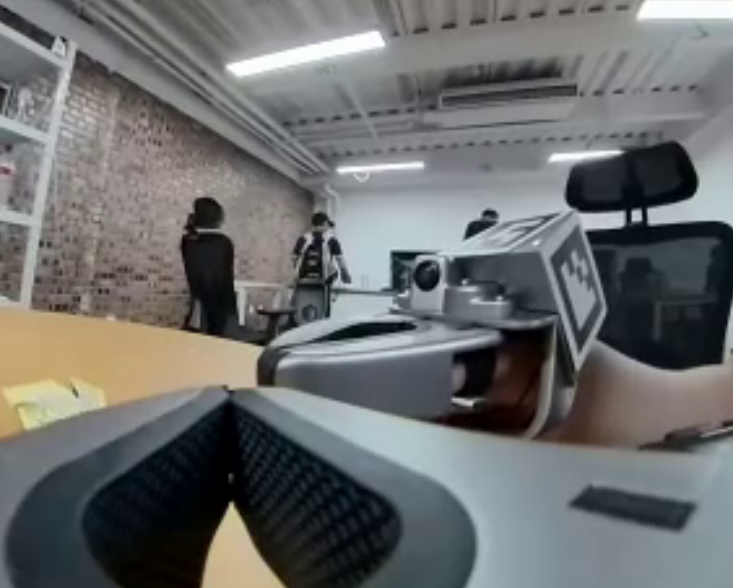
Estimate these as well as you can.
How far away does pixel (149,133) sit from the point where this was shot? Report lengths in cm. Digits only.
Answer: 267.6
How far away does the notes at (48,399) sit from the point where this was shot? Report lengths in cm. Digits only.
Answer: 22.8
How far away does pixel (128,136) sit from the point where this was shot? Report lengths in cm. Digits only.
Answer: 245.3
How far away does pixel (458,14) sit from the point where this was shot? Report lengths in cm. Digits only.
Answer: 278.4
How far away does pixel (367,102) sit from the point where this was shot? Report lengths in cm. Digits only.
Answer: 437.5
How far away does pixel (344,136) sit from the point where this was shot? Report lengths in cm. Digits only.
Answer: 470.5
